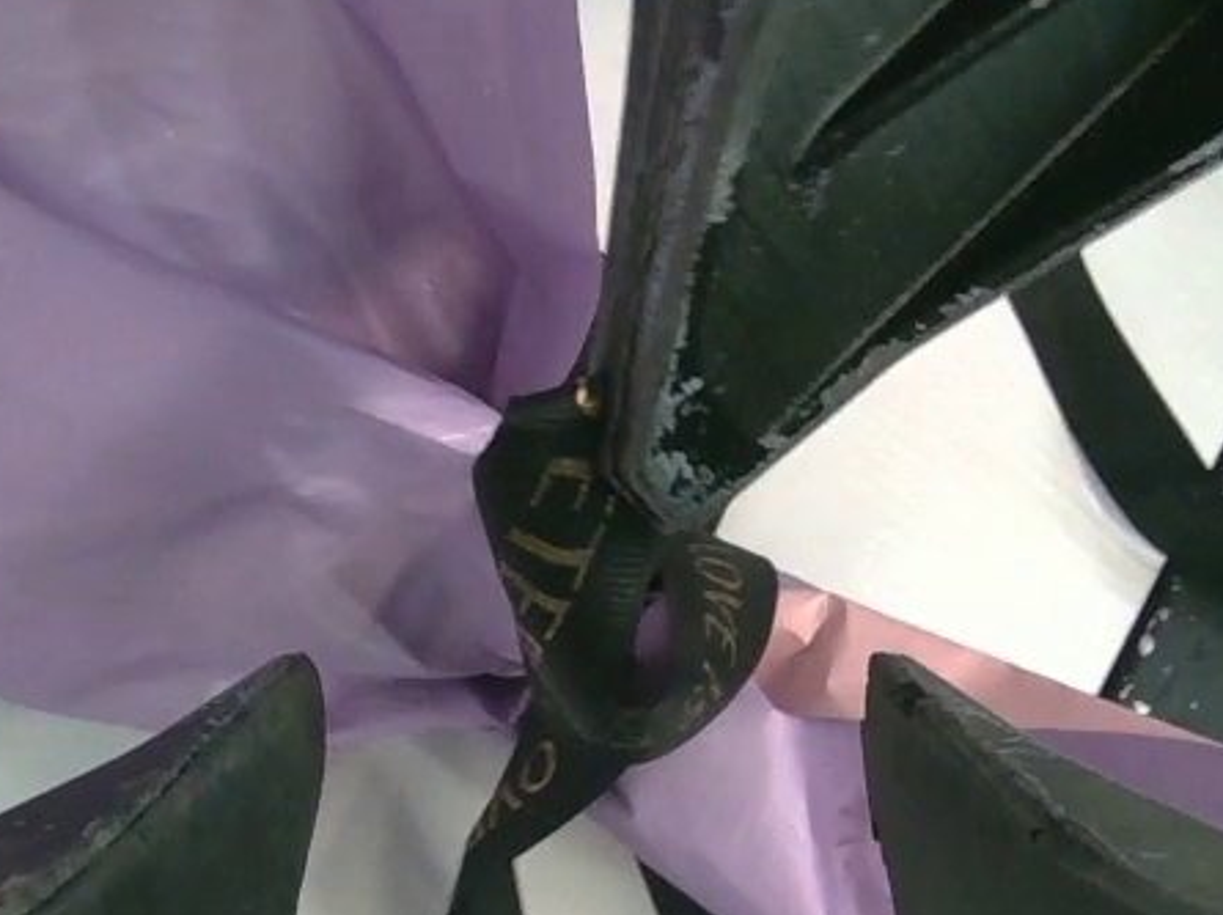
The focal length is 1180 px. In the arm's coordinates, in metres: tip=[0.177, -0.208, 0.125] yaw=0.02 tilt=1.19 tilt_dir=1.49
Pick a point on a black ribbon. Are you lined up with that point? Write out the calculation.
Black ribbon: pixel (600, 570)
Spot straight below the gripper: (589, 681)
Gap right in the image ≈ -0.007 m
Gap up in the image ≈ 0.005 m
Image right, in the arm's axes = (cos(yaw), sin(yaw)) = (cos(0.02), sin(0.02)) = (1.000, 0.020)
Image up, in the arm's axes = (-sin(yaw), cos(yaw)) = (-0.020, 1.000)
Move = gap right × image right + gap up × image up = -0.007 × (1.000, 0.020) + 0.005 × (-0.020, 1.000) = (-0.007, 0.005) m
Goal = tip + move = (0.177, -0.208) + (-0.007, 0.005) = (0.170, -0.203) m
Distance to move = √((-0.007)² + 0.005²) = 0.009 m
Lined up (within 0.02 m)? 0.009 < 0.02, so yes
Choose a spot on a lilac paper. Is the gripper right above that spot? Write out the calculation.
Lilac paper: pixel (17, 204)
Spot straight below the gripper: (589, 681)
Gap right in the image ≈ -0.086 m
Gap up in the image ≈ 0.083 m
Image right, in the arm's axes = (cos(yaw), sin(yaw)) = (cos(0.02), sin(0.02)) = (1.000, 0.020)
Image up, in the arm's axes = (-sin(yaw), cos(yaw)) = (-0.020, 1.000)
Move = gap right × image right + gap up × image up = -0.086 × (1.000, 0.020) + 0.083 × (-0.020, 1.000) = (-0.088, 0.081) m
Goal = tip + move = (0.177, -0.208) + (-0.088, 0.081) = (0.089, -0.127) m
Distance to move = √((-0.088)² + 0.081²) = 0.120 m
Lined up (within 0.02 m)? 0.120 ≥ 0.02, so no
